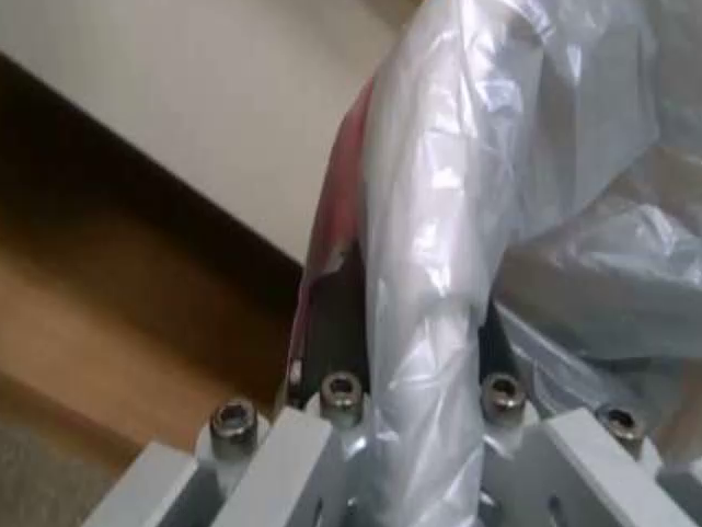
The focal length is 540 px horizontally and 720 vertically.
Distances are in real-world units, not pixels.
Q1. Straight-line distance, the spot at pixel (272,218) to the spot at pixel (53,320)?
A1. Approximately 10.4 inches.

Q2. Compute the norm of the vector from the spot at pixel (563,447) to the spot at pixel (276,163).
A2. About 9.4 inches, straight-line.

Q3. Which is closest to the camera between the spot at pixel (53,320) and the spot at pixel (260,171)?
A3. The spot at pixel (260,171) sits closer.

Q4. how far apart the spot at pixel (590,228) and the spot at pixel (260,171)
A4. Around 7.4 inches, point to point.

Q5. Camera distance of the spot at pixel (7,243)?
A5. The spot at pixel (7,243) sits about 18.8 inches away.

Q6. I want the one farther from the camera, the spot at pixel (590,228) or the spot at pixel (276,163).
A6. The spot at pixel (276,163), by depth.

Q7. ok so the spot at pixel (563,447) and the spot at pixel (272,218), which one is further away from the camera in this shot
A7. The spot at pixel (272,218) is more distant.

